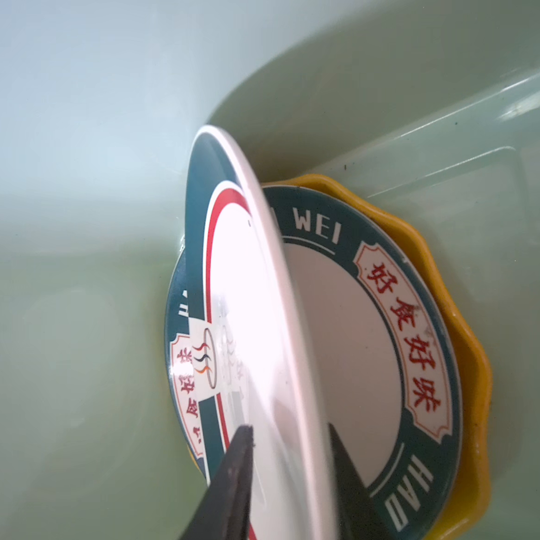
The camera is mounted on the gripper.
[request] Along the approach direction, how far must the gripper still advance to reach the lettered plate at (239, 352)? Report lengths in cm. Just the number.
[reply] 4.3
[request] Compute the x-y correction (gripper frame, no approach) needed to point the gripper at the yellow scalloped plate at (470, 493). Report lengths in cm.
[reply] 7.2 to the right, then 3.8 down
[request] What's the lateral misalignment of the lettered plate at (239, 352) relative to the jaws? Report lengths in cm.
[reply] 1.7 to the left
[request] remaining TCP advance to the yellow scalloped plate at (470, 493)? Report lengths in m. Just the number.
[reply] 0.006
